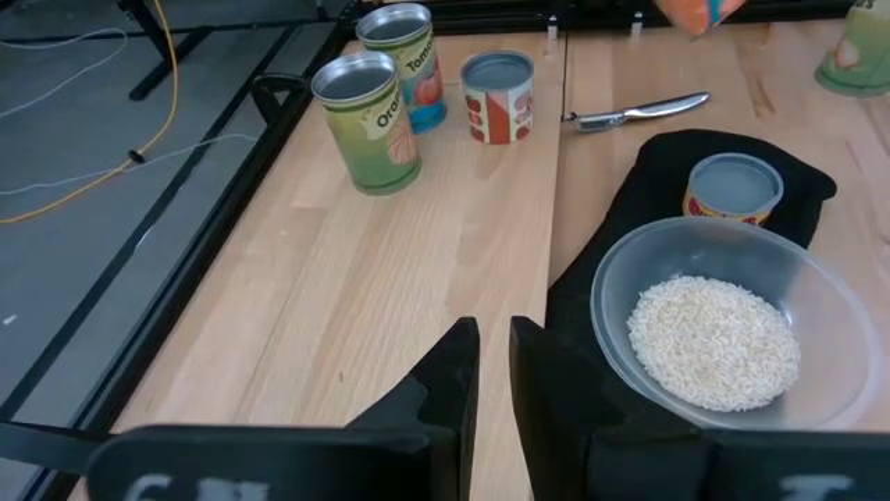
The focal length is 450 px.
Input: If you rotated the image a half turn, which side of the green-labelled can at pixel <356, 91> would the tomato can at pixel <498, 71> be on, right or left?
[A] left
[B] right
Output: A
Input: Seen from the camera, would moving leftward make the gripper's sideways miss of the green-labelled can at pixel <356, 91> worse?
[A] no
[B] yes
Output: A
Input: If x increases rightward in the image, is the image x of the tomato can at pixel <498, 71> minus the image x of the orange-patterned can at pixel <737, 187> positive or negative?
[A] positive
[B] negative
Output: B
Input: To centre the orange-patterned can at pixel <737, 187> by extending the frame, which side should I extend, right or left?
[A] left
[B] right
Output: B
